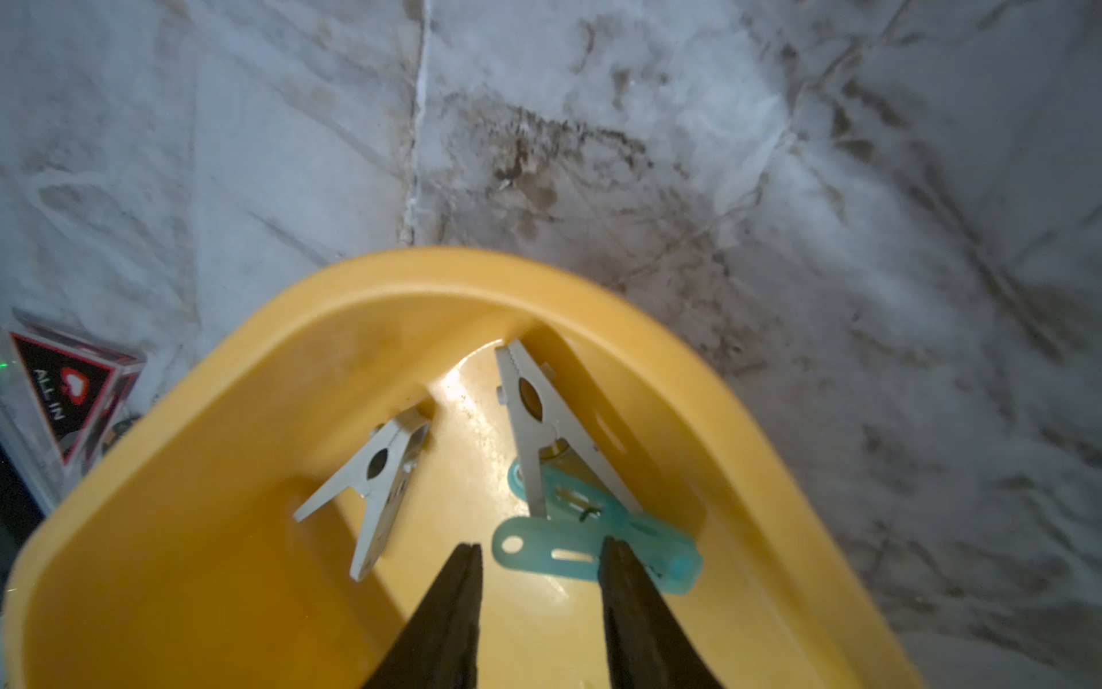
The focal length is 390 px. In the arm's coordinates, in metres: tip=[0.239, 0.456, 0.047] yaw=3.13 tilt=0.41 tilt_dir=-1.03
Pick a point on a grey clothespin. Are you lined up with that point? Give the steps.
Grey clothespin: pixel (539, 430)
Where the gripper would land: (556, 530)
Error right in the picture ~ -0.006 m
Error up in the picture ~ 0.025 m
Picture right, in the arm's axes = (cos(yaw), sin(yaw)) = (cos(3.13), sin(3.13)) = (-1.000, 0.012)
Picture up, in the arm's axes = (-sin(yaw), cos(yaw)) = (-0.012, -1.000)
Move = error right * picture right + error up * picture up = -0.006 * (-1.000, 0.012) + 0.025 * (-0.012, -1.000) = (0.006, -0.025) m
Target = tip + move = (0.239, 0.456) + (0.006, -0.025) = (0.245, 0.431) m
Length of the move = sqrt(0.006**2 + (-0.025)**2) = 0.026 m
Lined up (within 0.02 m)? 0.026 >= 0.02, so no
